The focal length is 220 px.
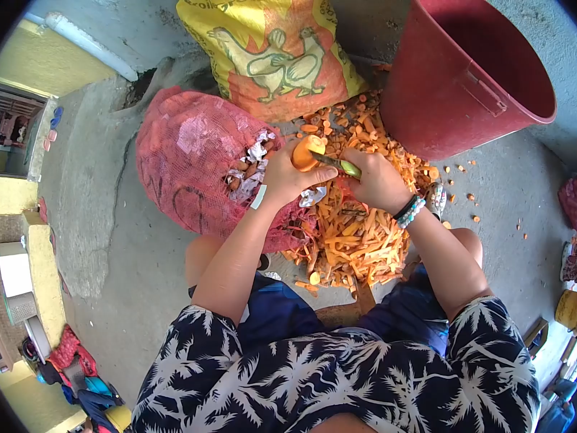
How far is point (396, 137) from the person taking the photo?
2.229 ft

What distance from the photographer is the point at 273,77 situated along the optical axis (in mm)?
524

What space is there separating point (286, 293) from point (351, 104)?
0.71 metres

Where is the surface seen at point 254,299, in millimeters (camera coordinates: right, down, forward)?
(-61, 145, 367)

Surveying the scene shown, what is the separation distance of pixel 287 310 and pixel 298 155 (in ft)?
0.94

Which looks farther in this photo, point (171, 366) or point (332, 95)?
point (332, 95)

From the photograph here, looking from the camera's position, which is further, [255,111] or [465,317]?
[255,111]

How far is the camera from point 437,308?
287mm

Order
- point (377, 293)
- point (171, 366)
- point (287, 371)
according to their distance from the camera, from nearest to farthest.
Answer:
point (171, 366), point (287, 371), point (377, 293)

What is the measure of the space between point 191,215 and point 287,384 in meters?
0.60

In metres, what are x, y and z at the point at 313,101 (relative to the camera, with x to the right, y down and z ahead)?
(0.077, -0.369, 0.641)

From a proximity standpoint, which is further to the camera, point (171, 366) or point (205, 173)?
point (205, 173)

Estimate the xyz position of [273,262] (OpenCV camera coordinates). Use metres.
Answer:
(-0.056, 0.171, 0.807)

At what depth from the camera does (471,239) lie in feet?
0.94

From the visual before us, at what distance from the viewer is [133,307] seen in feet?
3.11

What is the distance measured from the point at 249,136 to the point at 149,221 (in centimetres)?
63.8

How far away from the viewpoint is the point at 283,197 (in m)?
0.30

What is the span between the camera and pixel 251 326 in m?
0.34

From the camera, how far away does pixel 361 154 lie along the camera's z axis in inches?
11.60

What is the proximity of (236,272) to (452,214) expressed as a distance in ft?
2.65

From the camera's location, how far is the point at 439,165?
0.69 metres

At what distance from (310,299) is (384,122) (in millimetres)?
717

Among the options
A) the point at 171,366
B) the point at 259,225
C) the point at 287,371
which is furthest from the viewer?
the point at 259,225
